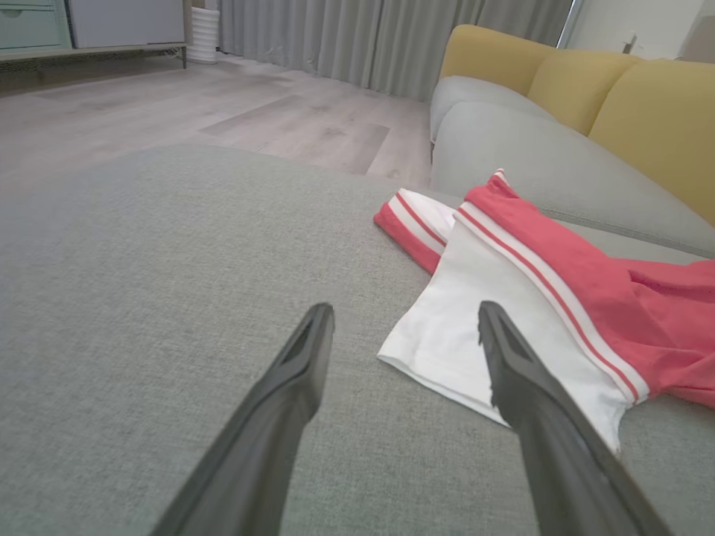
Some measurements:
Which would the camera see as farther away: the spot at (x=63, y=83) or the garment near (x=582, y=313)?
the spot at (x=63, y=83)
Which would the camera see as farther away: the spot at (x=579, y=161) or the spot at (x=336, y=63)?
the spot at (x=336, y=63)
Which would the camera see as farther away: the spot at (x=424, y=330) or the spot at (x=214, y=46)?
the spot at (x=214, y=46)
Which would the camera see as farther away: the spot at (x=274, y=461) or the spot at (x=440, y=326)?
the spot at (x=440, y=326)
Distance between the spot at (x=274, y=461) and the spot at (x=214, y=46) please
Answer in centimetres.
about 354.1 cm
